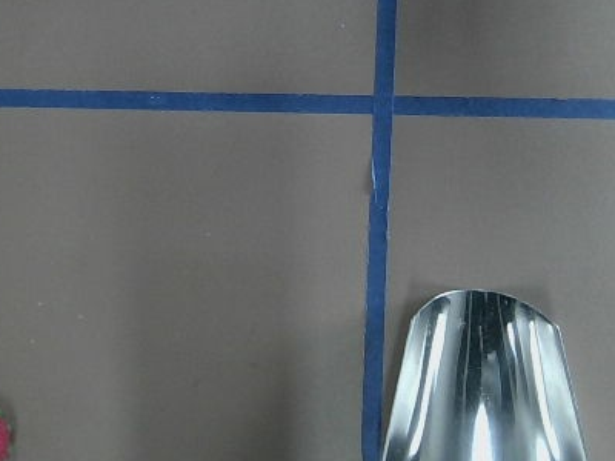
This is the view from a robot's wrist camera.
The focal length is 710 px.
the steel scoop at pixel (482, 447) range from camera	345 millimeters
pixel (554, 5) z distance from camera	359 millimeters
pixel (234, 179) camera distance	375 millimeters
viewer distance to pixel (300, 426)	374 millimeters
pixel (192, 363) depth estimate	378 millimeters
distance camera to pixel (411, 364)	356 millimeters
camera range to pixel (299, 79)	371 millimeters
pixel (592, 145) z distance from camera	359 millimeters
